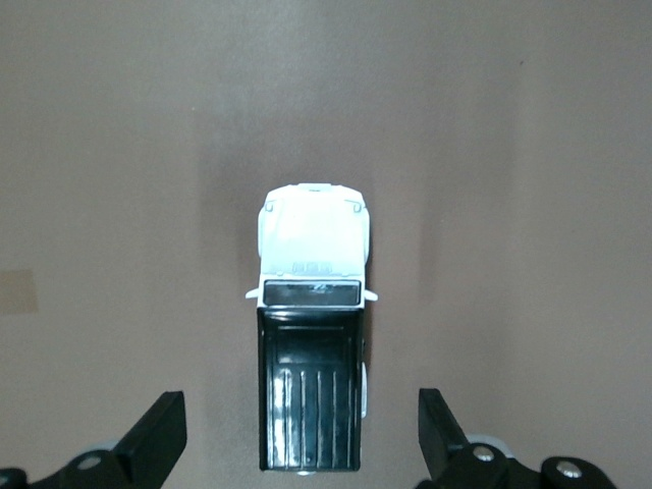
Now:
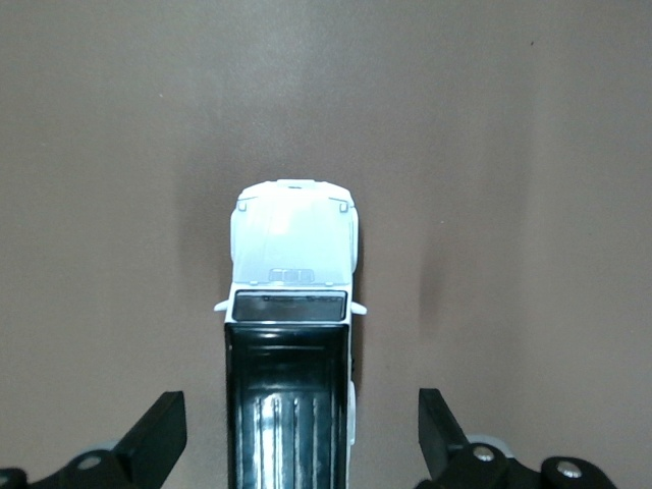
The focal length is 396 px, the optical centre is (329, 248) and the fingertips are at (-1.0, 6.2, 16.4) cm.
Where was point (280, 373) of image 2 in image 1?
[305, 350]
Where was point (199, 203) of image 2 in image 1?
[226, 204]
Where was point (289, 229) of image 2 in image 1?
[310, 227]
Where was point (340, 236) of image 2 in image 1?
[354, 234]
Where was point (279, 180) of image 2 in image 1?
[300, 184]
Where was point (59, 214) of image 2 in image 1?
[101, 214]
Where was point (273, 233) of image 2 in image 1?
[296, 231]
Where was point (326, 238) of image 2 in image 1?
[342, 235]
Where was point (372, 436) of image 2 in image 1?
[380, 412]
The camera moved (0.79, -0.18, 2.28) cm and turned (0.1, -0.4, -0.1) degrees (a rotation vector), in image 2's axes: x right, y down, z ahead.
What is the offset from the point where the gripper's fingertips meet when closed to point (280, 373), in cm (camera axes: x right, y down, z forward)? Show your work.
Same point in image 1: (305, 350)
Lens distortion: small
With the camera's turn undone = (305, 350) rotated by (-0.1, 0.4, 0.1) degrees = (308, 351)
Disparity in x = 308 - 280 = 28 px
Pixels from centre = 308 - 329 = -21 px
Depth = (focal length · move right - pixels from centre · move ahead) / disparity = (396 · 0.79 - (-21) · 2.28) / 28 = (312.84 - (-47.88)) / 28 = 360.72 / 28 = 12.9 cm
Right of the camera = (x - centre x) · depth / focal length = (280 - 329) · 12.9 / 396 = -1.6 cm
Down from the camera = (y - centre y) · depth / focal length = (373 - 248) · 12.9 / 396 = 4.1 cm
Offset = (right, down, depth) - fingertips = (-1.6, 4.1, 12.9) - (-1.0, 6.2, 16.4) = (-0.6, -2.1, -3.5) cm
Is that point where the fingertips would close? no
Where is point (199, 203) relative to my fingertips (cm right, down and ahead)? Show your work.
Same point in image 1: (226, 204)
Lens distortion: small
With the camera's turn undone = (226, 204) rotated by (-0.1, 0.4, 0.1) degrees = (229, 205)
Disparity in x = 229 - 199 = 30 px
Pixels from centre = 229 - 329 = -100 px
Depth = (focal length · move right - pixels from centre · move ahead) / disparity = (396 · 0.79 - (-100) · 2.28) / 30 = (312.84 - (-228)) / 30 = 540.84 / 30 = 18.0 cm
Right of the camera = (x - centre x) · depth / focal length = (199 - 329) · 18.0 / 396 = -5.9 cm
Down from the camera = (y - centre y) · depth / focal length = (203 - 248) · 18.0 / 396 = -2.0 cm
Offset = (right, down, depth) - fingertips = (-5.9, -2.0, 18.0) - (-1.0, 6.2, 16.4) = (-4.9, -8.2, 1.6) cm
Is that point where the fingertips would close? no
